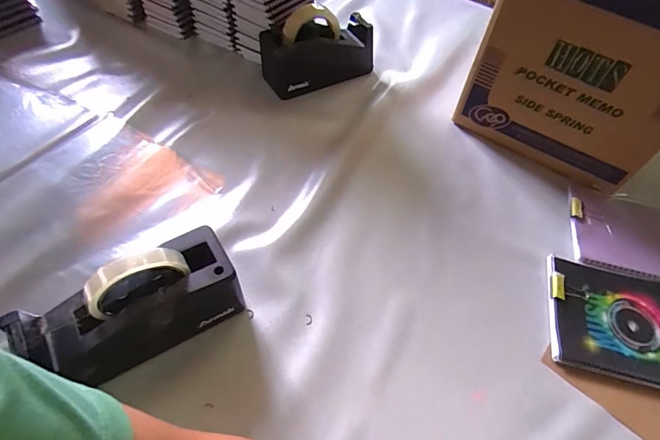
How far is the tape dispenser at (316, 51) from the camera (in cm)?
70.1
